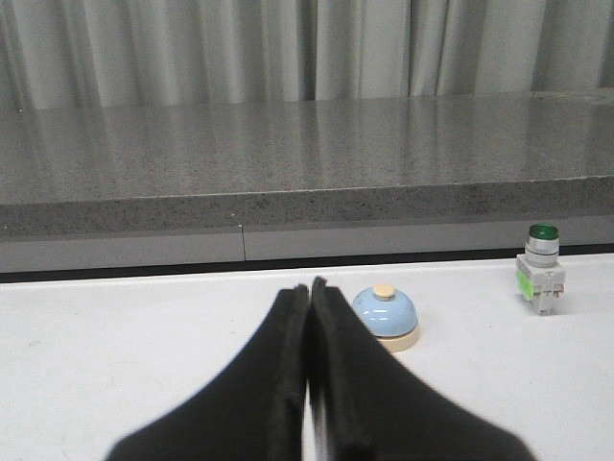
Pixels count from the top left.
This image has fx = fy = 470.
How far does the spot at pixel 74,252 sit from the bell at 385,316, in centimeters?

35.7

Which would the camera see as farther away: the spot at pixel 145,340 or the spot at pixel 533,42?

spot at pixel 533,42

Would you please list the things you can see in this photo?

I can see a light blue dome-shaped object on a tan base, a small bottle-like item with a cap, a white surface, a grey speckled countertop, a pale curtain-like backdrop, and the dark gripper in front.

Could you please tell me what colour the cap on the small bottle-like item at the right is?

The cap is dark green.

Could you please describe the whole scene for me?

A dark, blurry gripper reaches up from the bottom of the view over a mostly empty white surface. A rounded item on a round base and a small capped container sit towards the right. Behind them is a speckled stone-like counter, with vertical folds like a curtain at the back.

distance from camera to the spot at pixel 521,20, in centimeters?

106.5

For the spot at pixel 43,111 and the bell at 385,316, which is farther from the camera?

spot at pixel 43,111

